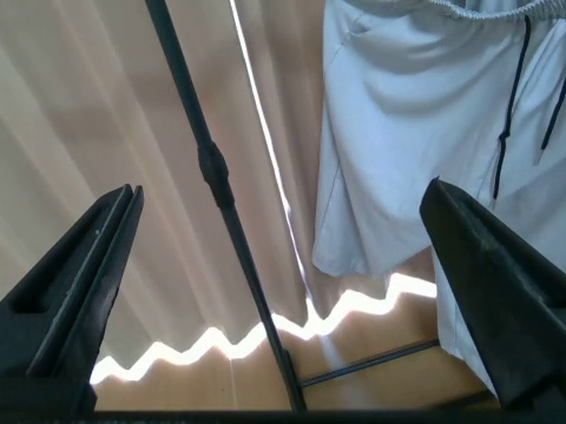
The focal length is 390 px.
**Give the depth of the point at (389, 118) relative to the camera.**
About 0.637 metres

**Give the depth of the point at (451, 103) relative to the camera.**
About 0.543 metres

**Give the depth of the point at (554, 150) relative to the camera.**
About 0.460 metres

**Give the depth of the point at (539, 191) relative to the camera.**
About 0.514 metres

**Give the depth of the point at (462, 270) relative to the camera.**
About 0.139 metres

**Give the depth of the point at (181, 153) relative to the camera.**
About 0.792 metres

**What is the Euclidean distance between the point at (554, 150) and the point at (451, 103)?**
About 0.139 metres

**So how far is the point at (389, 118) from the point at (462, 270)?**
About 0.538 metres

